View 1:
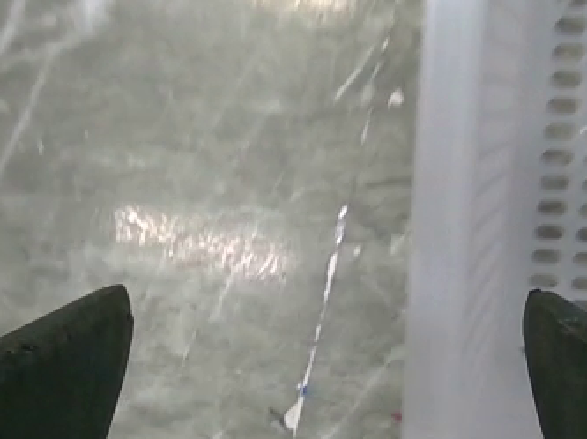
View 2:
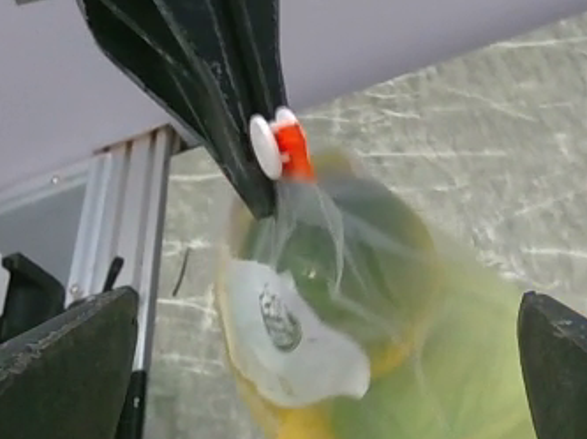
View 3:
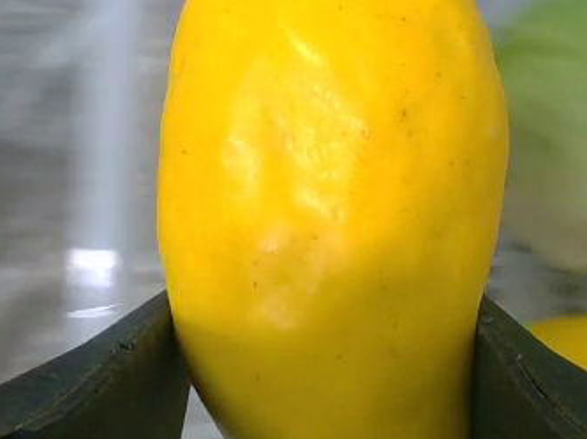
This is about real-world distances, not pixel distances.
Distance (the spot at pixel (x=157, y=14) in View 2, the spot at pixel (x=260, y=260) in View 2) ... 7.2 cm
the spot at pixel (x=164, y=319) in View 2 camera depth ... 58.7 cm
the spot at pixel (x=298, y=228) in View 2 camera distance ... 18.6 cm
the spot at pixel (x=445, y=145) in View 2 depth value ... 57.1 cm
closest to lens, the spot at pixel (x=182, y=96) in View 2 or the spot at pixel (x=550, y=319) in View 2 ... The spot at pixel (x=550, y=319) in View 2
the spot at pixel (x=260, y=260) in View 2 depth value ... 20.0 cm
